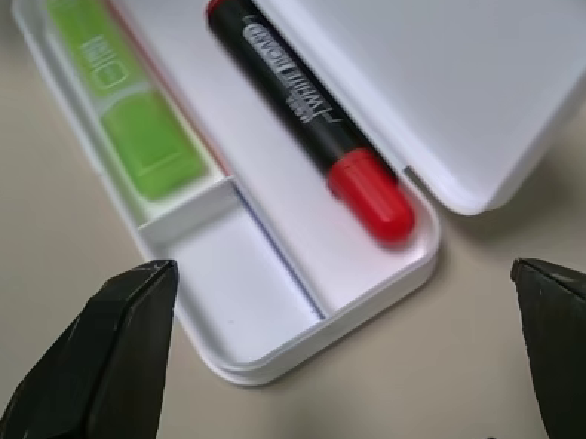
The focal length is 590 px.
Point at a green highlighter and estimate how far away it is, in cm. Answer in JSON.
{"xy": [162, 159], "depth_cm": 20.3}
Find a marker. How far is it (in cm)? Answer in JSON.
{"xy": [359, 177], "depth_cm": 19.1}
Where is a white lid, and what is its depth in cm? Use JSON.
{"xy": [462, 24], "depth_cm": 15.5}
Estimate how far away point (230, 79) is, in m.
0.227
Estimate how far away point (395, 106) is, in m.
0.190
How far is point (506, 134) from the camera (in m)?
0.153
